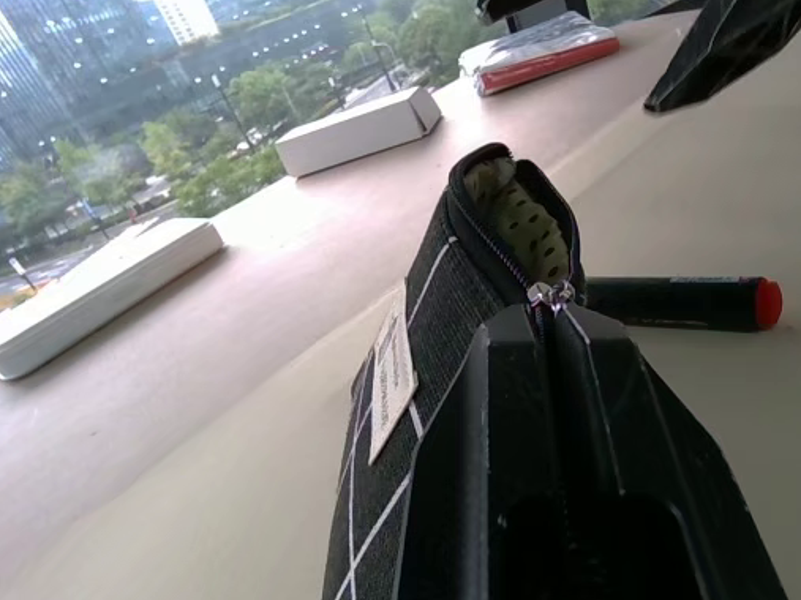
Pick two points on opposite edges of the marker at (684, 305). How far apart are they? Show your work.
Physical size ≈ 1.7 cm
Edge pixels: (684, 278), (684, 326)
Size in pixels = 326 − 278 = 48 px
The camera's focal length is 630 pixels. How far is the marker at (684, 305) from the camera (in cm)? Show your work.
Depth = focal length × physical size / size in pixels = 630 × 1.7 / 48 = 22.3 cm
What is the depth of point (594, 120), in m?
0.458
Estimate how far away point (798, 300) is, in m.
0.212
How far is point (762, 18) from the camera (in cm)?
14.2
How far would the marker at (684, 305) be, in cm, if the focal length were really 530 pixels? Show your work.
Depth = focal length × physical size / size in pixels = 530 × 1.7 / 48 = 18.8 cm
